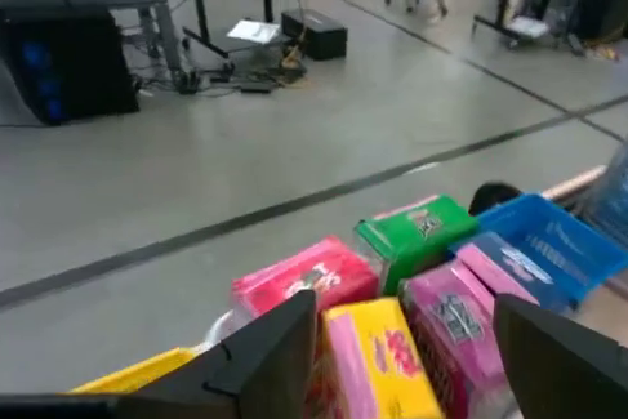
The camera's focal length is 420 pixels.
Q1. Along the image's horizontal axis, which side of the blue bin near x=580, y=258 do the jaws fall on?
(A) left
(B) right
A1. (A) left

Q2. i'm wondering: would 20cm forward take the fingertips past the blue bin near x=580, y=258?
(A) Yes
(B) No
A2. (B) No

